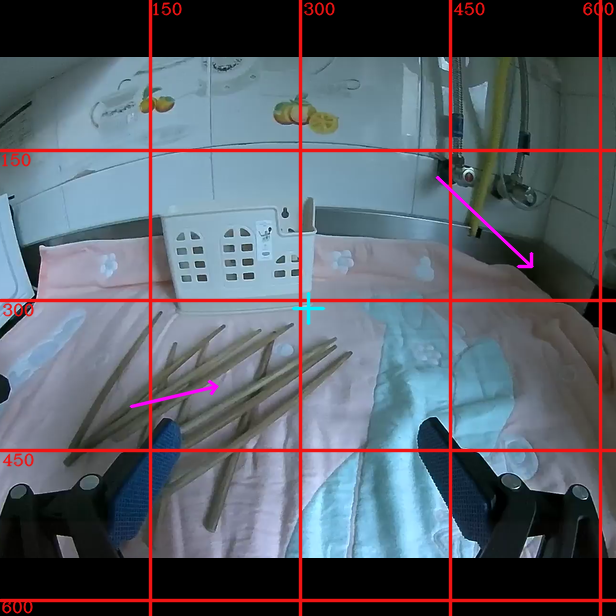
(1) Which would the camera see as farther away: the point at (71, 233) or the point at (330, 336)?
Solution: The point at (71, 233).
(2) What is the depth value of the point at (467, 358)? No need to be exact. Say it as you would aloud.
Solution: Thirteen inches.
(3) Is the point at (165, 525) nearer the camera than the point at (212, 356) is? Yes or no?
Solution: Yes.
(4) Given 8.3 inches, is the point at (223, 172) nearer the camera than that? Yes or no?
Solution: No.
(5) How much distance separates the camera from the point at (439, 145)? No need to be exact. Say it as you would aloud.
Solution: Sixteen inches.
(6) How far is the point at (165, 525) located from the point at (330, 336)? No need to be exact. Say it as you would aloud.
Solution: Eleven inches.
